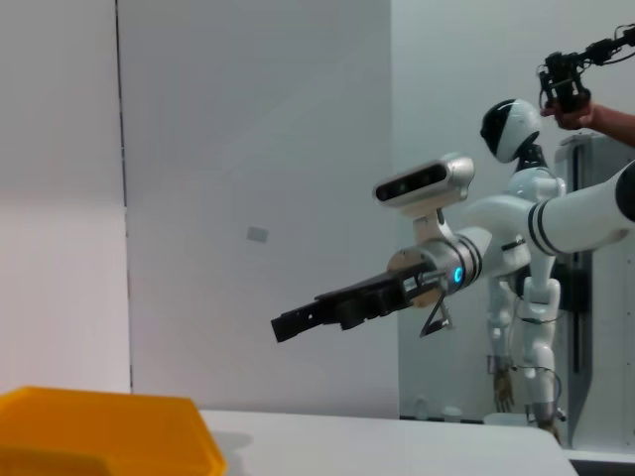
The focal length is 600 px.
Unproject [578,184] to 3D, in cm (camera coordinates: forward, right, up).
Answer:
(198.0, 87.0, 18.1)

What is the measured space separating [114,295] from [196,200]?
0.179m

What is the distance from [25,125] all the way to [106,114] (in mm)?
188

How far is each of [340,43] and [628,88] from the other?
6.992 feet

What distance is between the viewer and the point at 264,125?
0.880 meters

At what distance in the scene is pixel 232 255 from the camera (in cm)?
89.0

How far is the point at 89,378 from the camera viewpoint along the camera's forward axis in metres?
0.799

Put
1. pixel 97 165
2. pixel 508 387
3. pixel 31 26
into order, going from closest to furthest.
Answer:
pixel 31 26 → pixel 97 165 → pixel 508 387

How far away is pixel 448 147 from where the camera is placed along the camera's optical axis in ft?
8.862

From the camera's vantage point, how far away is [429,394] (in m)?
2.776

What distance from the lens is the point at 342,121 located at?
87.0 centimetres

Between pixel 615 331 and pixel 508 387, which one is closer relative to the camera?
pixel 615 331

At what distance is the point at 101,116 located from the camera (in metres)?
0.844

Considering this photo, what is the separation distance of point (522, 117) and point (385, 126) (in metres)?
1.334

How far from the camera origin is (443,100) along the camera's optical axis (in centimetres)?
268.5

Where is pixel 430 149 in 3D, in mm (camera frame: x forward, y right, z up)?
(2709, 534, 409)

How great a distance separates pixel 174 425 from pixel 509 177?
2382mm

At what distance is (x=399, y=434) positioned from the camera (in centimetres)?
78.2

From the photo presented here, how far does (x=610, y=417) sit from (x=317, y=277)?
1.489 meters

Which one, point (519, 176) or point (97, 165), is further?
point (519, 176)

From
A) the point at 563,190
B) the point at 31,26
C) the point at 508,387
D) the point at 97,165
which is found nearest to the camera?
the point at 31,26

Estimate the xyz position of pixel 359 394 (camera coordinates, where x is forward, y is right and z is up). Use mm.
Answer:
(880, 71, -224)

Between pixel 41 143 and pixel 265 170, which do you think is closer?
pixel 41 143
